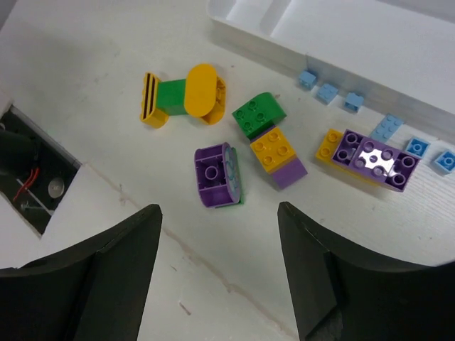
Query: If I widen the canvas only on the side where the purple brick located at (x=382, y=163) lies relative to the gripper, do I extend the left or right edge? Answer in JSON.
Result: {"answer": "right"}
Query: Which direction, right or left, must x grow across the image so that the green brick located at (x=263, y=113) gets a smaller x than the purple brick located at (x=382, y=163)? Answer in JSON.
Result: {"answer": "right"}
